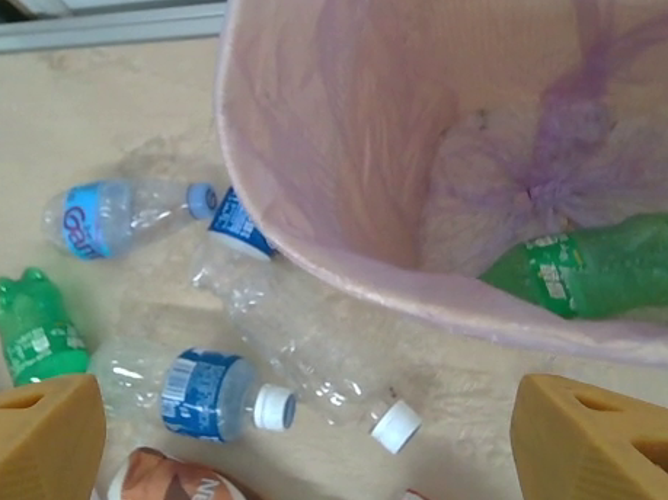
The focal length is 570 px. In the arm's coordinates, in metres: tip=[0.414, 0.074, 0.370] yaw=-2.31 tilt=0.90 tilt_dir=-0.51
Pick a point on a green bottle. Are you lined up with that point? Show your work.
Green bottle: pixel (598, 268)
Spot straight below the gripper: (449, 428)
Offset right in the picture ≈ 0.103 m
Offset up in the picture ≈ 0.090 m
Picture right, in the arm's axes = (cos(yaw), sin(yaw)) = (cos(-2.31), sin(-2.31)) = (-0.674, -0.739)
Picture up, in the arm's axes = (-sin(yaw), cos(yaw)) = (0.739, -0.674)
Move = offset right × picture right + offset up × picture up = 0.103 × (-0.674, -0.739) + 0.090 × (0.739, -0.674) = (-0.003, -0.137) m
Target = tip + move = (0.414, 0.074) + (-0.003, -0.137) = (0.411, -0.063) m
Length of the move = √((-0.003)² + (-0.137)²) = 0.137 m
Lined up (within 0.02 m)? 0.137 ≥ 0.02, so no
